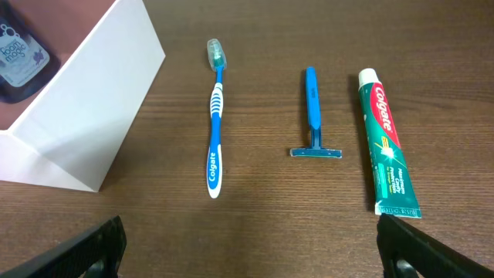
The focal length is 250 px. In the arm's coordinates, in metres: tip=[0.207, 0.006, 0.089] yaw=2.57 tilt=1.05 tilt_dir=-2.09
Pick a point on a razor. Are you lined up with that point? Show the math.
Razor: at (313, 116)
Spot straight below the gripper: (256, 269)
Gap right in the image ~ 0.056 m
Gap up in the image ~ 0.123 m
Image right, in the arm's axes = (cos(yaw), sin(yaw)) = (cos(2.57), sin(2.57)) = (-0.841, 0.541)
Image up, in the arm's axes = (-sin(yaw), cos(yaw)) = (-0.541, -0.841)
Move = gap right * image right + gap up * image up = 0.056 * (-0.841, 0.541) + 0.123 * (-0.541, -0.841) = (-0.114, -0.073) m
New position = tip + move = (0.207, 0.006) + (-0.114, -0.073) = (0.093, -0.067) m
Distance to move = sqrt((-0.114)**2 + (-0.073)**2) = 0.135 m
Lined up (within 0.02 m)? 0.135 >= 0.02, so no
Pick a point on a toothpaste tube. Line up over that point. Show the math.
Toothpaste tube: at (386, 147)
Spot straight below the gripper: (256, 269)
Gap right in the image ~ 0.109 m
Gap up in the image ~ 0.087 m
Image right, in the arm's axes = (cos(yaw), sin(yaw)) = (cos(2.57), sin(2.57)) = (-0.841, 0.541)
Image up, in the arm's axes = (-sin(yaw), cos(yaw)) = (-0.541, -0.841)
Move = gap right * image right + gap up * image up = 0.109 * (-0.841, 0.541) + 0.087 * (-0.541, -0.841) = (-0.139, -0.014) m
New position = tip + move = (0.207, 0.006) + (-0.139, -0.014) = (0.068, -0.008) m
Distance to move = sqrt((-0.139)**2 + (-0.014)**2) = 0.140 m
Lined up before moving (within 0.02 m)? 0.140 >= 0.02, so no
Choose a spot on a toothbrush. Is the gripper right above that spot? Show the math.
Toothbrush: at (216, 116)
Spot straight below the gripper: (256, 269)
Gap right in the image ~ -0.036 m
Gap up in the image ~ 0.132 m
Image right, in the arm's axes = (cos(yaw), sin(yaw)) = (cos(2.57), sin(2.57)) = (-0.841, 0.541)
Image up, in the arm's axes = (-sin(yaw), cos(yaw)) = (-0.541, -0.841)
Move = gap right * image right + gap up * image up = -0.036 * (-0.841, 0.541) + 0.132 * (-0.541, -0.841) = (-0.041, -0.130) m
New position = tip + move = (0.207, 0.006) + (-0.041, -0.130) = (0.166, -0.124) m
Distance to move = sqrt((-0.041)**2 + (-0.130)**2) = 0.136 m
Lined up (within 0.02 m)? 0.136 >= 0.02, so no
